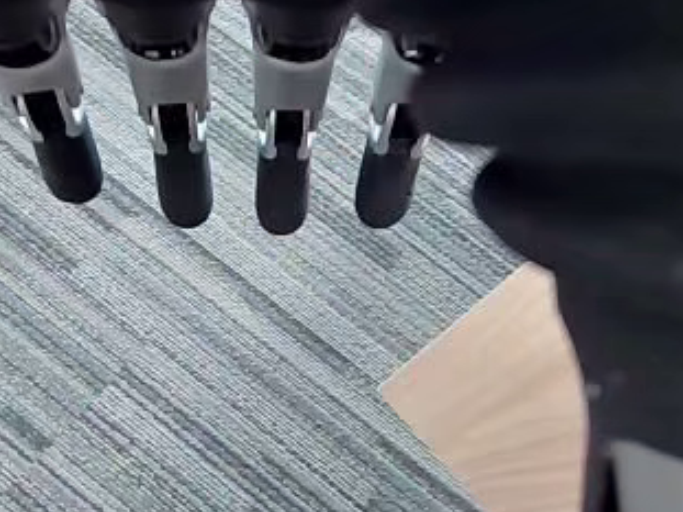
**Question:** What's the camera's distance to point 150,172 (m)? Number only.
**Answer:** 0.612

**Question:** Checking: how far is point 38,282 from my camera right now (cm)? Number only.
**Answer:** 53.4

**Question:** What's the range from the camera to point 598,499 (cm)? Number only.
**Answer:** 6.9

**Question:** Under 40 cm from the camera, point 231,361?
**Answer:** nope

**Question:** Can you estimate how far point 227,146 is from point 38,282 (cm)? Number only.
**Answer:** 22.2

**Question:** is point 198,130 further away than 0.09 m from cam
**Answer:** yep

